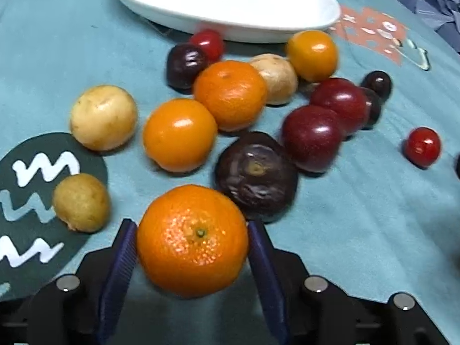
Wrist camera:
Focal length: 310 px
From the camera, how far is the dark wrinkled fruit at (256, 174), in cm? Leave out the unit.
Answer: 14.8
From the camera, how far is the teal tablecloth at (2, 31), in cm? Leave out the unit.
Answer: 24.5
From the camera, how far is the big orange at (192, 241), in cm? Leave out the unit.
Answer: 10.3
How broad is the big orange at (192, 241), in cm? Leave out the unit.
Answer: 4.2
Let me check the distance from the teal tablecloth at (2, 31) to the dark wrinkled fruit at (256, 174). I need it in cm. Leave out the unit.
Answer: 27.1
